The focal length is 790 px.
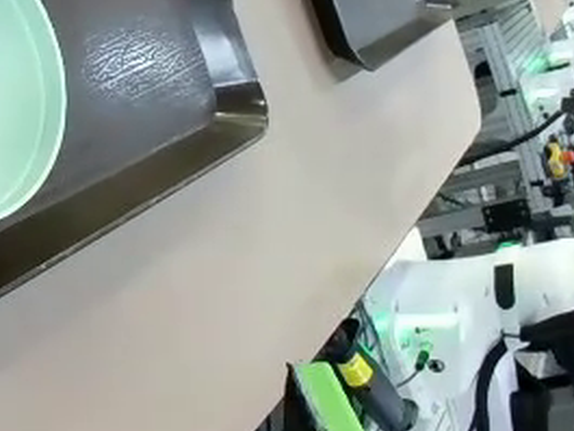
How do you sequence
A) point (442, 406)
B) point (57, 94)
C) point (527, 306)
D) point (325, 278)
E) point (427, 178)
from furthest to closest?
point (442, 406) > point (527, 306) > point (427, 178) > point (325, 278) > point (57, 94)

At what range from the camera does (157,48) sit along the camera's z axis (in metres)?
0.440

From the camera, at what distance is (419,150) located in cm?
82.9

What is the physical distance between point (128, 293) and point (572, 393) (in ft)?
9.782

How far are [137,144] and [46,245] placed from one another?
0.107m

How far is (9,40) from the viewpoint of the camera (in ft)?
0.947

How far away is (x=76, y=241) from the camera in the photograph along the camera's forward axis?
0.330 meters

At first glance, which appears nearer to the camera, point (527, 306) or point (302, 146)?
point (302, 146)

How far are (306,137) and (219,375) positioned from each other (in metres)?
0.221

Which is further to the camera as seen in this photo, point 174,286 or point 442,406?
point 442,406

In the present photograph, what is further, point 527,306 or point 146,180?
point 527,306

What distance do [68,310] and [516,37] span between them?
2315mm

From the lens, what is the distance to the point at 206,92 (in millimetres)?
481

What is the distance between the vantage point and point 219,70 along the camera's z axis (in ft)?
1.596

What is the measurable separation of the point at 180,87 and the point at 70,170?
0.373 feet

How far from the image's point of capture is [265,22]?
0.580 meters

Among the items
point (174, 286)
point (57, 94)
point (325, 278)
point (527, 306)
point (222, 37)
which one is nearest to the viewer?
point (57, 94)

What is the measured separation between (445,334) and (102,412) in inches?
27.54

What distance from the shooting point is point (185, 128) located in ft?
1.484

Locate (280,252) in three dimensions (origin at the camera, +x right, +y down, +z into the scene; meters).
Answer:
(-0.004, 0.025, 0.533)

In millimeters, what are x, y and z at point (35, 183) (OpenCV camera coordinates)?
(-90, -11, 272)

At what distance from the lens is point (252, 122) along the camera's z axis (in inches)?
19.34

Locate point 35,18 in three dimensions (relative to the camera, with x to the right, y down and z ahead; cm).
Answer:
(-9.7, -7.6, 28.7)
